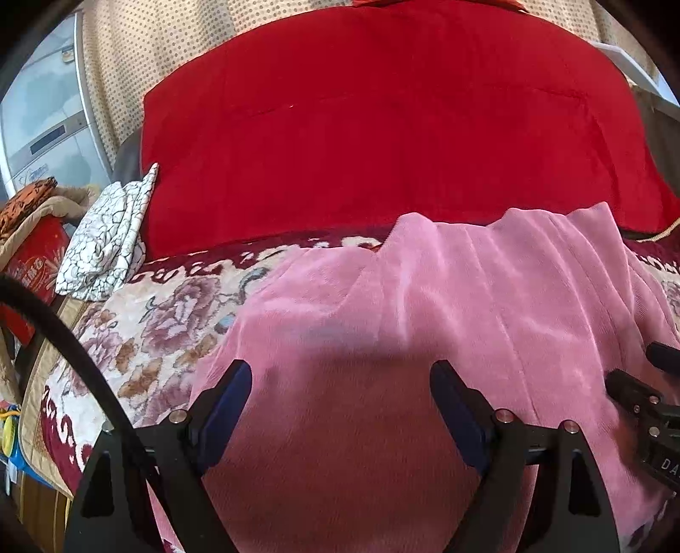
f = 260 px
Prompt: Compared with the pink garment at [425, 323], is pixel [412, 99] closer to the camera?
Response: Nope

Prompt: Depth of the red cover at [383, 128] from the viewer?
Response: 34.9 centimeters

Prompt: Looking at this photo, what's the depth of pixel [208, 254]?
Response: 41.1 centimeters

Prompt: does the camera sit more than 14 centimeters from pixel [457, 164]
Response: Yep

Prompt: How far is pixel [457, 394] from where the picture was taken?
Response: 8.2 centimeters

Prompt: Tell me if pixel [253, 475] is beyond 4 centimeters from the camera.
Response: Yep

